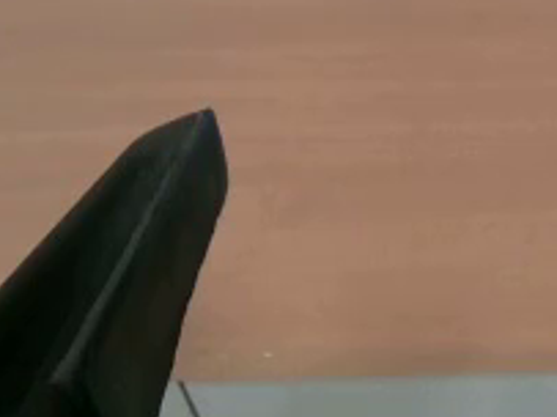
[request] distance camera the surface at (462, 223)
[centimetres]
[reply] 43.2
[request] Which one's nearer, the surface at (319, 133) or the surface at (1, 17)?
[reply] surface at (319, 133)
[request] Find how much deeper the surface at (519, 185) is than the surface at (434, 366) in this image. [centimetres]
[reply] 7.0
